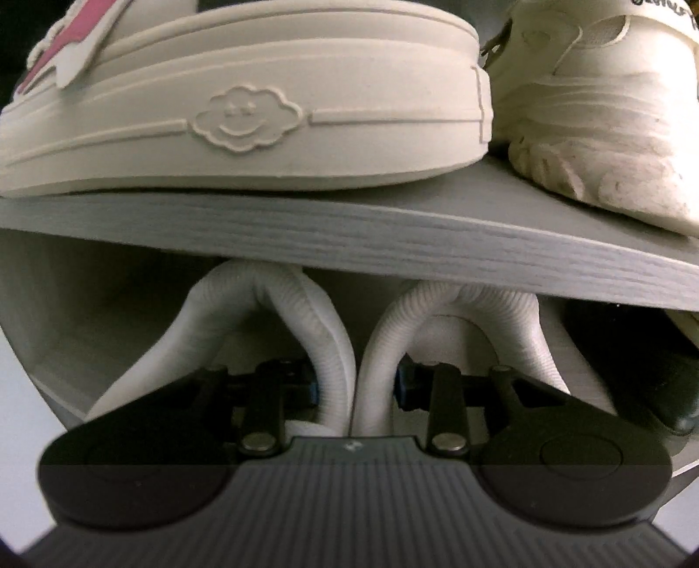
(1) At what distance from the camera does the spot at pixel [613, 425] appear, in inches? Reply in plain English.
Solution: Looking through the camera, the spot at pixel [613, 425] is about 2.0 inches away.
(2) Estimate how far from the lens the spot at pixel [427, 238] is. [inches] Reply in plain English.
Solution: The distance from the camera to the spot at pixel [427, 238] is 2.8 inches.
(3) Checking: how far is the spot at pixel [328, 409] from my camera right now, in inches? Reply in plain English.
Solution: From the viewpoint of this photo, the spot at pixel [328, 409] is 3.6 inches away.
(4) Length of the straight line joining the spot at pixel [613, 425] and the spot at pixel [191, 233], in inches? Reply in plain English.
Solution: The spot at pixel [613, 425] and the spot at pixel [191, 233] sit about 4.5 inches from each other.
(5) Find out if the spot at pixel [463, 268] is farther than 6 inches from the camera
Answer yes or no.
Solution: no
